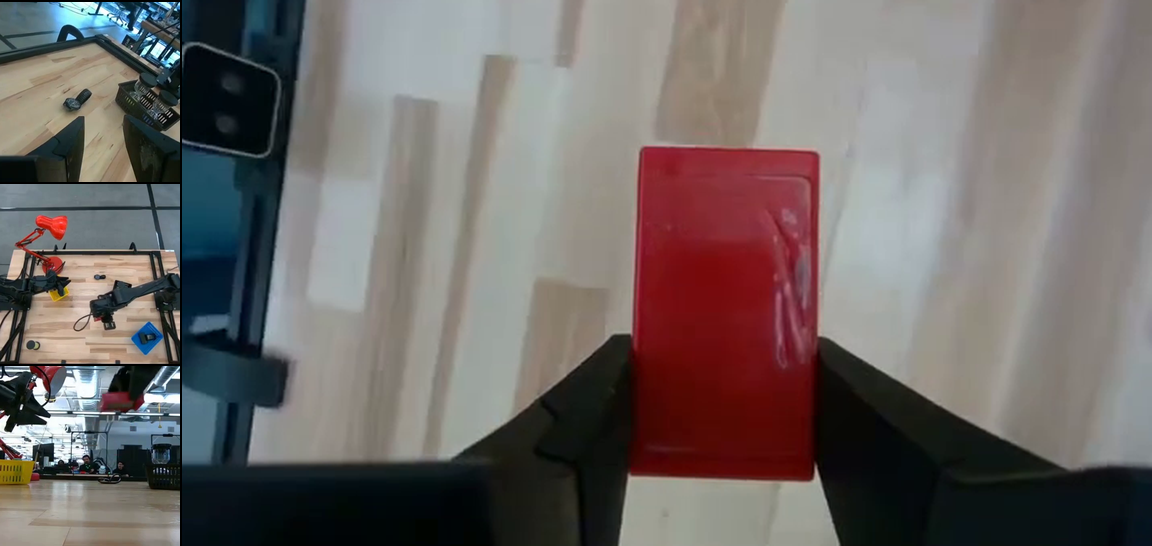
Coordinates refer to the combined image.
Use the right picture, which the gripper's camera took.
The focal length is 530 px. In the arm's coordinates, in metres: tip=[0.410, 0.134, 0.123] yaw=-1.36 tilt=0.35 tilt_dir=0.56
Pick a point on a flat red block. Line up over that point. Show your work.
Flat red block: at (730, 284)
Spot straight below the gripper: (720, 358)
Offset right in the picture ≈ 0.003 m
Offset up in the picture ≈ 0.017 m
Picture right, in the arm's axes = (cos(yaw), sin(yaw)) = (cos(-1.36), sin(-1.36)) = (0.209, -0.978)
Picture up, in the arm's axes = (-sin(yaw), cos(yaw)) = (0.978, 0.209)
Move = offset right × picture right + offset up × picture up = 0.003 × (0.209, -0.978) + 0.017 × (0.978, 0.209) = (0.017, 0.001) m
New position = tip + move = (0.410, 0.134) + (0.017, 0.001) = (0.427, 0.135) m
Distance to move = √(0.017² + 0.001²) = 0.017 m
Lined up to begin with (within 0.02 m)? 0.017 < 0.02, so yes
